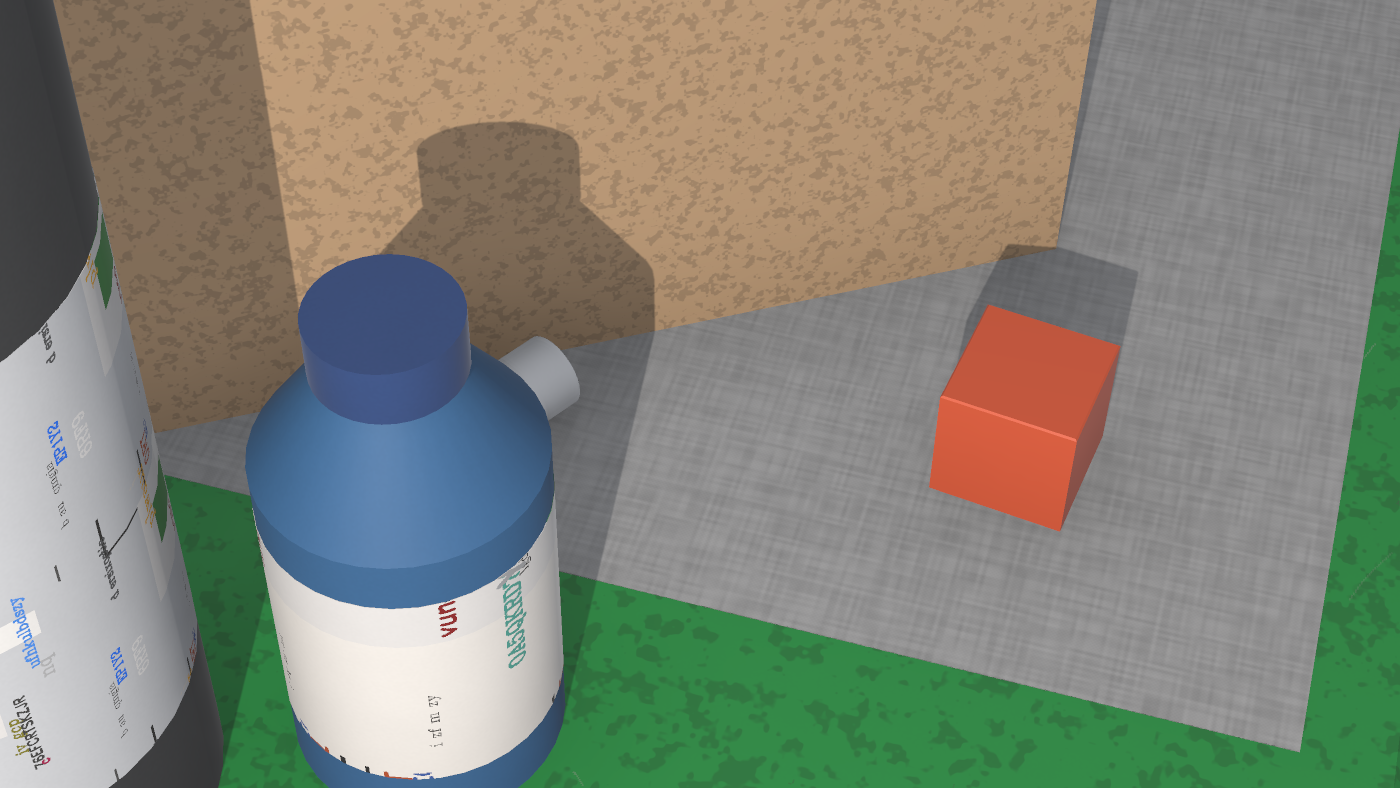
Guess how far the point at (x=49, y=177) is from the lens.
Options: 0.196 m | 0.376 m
0.376 m

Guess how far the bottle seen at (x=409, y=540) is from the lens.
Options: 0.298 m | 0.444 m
0.444 m

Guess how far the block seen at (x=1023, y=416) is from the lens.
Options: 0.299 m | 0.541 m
0.541 m

